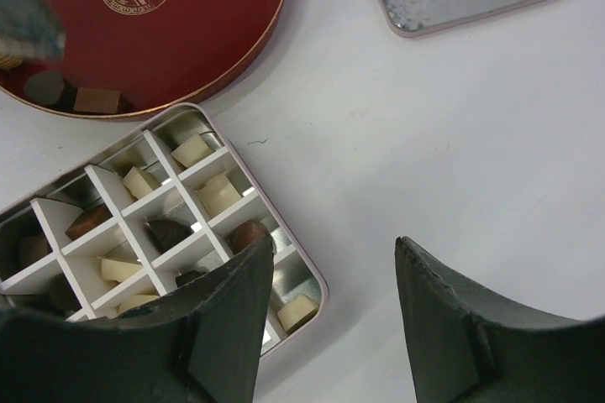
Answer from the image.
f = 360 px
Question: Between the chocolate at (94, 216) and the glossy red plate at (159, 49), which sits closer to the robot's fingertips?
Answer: chocolate

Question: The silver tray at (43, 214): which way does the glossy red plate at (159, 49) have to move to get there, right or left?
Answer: left

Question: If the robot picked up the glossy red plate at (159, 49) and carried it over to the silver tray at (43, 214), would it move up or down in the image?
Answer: down

